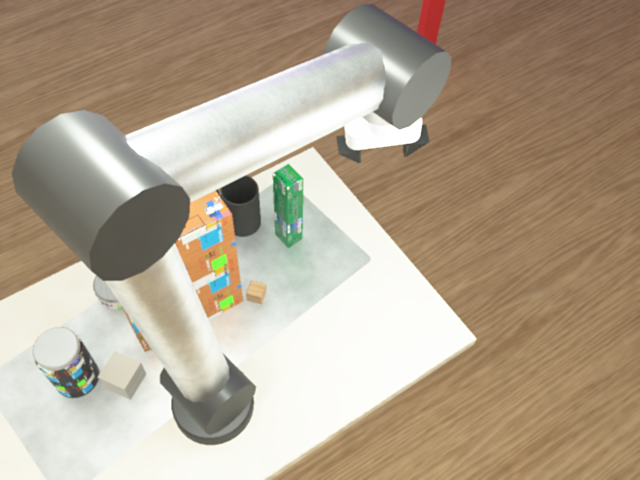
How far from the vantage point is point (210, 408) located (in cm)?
102.8

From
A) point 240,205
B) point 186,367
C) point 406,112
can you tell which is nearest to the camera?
point 406,112

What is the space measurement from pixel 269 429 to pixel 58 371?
35.8cm

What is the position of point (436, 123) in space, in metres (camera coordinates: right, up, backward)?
(0.458, 0.458, -2.663)

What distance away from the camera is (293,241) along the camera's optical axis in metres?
1.35

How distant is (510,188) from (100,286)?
168.7 cm

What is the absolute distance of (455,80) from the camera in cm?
279.6

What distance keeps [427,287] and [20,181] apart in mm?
883

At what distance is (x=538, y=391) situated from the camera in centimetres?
207.6

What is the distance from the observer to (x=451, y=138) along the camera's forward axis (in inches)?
103.25

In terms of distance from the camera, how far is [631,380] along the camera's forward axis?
2.10 metres

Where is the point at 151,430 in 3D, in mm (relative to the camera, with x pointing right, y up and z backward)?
(-286, -324, -1152)

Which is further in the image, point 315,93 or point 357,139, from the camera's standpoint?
point 357,139

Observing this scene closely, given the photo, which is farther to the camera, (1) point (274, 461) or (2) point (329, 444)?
(2) point (329, 444)

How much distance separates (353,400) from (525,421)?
1032 mm

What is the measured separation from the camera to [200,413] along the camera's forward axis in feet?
3.40

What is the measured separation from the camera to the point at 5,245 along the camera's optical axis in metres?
2.30
